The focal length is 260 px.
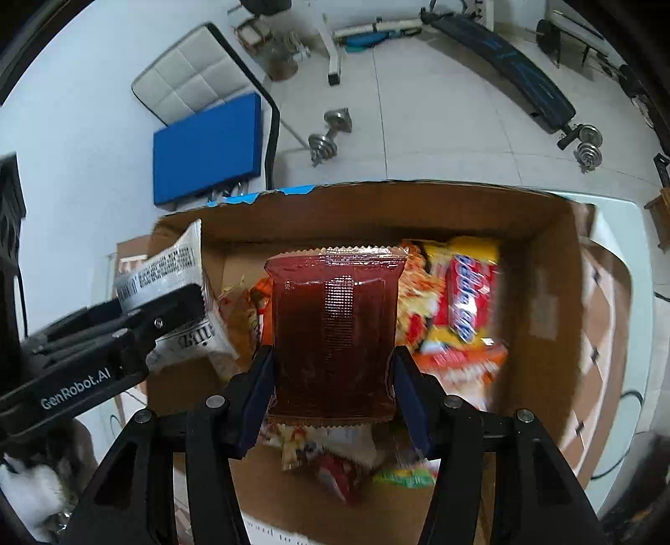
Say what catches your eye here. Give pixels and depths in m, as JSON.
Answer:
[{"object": "white bag", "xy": [175, 276], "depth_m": 0.132}, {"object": "dark red packet", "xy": [335, 330], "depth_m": 0.110}, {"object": "box", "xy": [544, 302], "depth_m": 0.142}]

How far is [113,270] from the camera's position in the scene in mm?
444

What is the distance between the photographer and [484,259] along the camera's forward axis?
0.174 metres

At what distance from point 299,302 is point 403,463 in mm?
151

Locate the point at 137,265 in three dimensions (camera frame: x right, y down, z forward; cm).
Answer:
(-37.3, -3.7, 39.3)

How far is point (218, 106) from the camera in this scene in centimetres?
61.4

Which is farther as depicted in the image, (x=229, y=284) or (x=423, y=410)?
(x=229, y=284)

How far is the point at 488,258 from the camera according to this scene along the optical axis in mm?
174

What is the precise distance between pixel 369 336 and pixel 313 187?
0.289ft

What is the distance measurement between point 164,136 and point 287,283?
939 mm

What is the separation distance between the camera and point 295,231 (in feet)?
0.738

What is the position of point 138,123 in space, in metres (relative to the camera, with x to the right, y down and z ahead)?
(-0.679, -0.562, 0.575)

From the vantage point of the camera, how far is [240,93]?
63.9 cm

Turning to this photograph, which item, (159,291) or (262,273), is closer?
(159,291)

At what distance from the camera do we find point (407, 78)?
3.325 ft

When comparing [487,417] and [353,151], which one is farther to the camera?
[353,151]

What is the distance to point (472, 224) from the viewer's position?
0.533 feet

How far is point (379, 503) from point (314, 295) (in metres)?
0.202
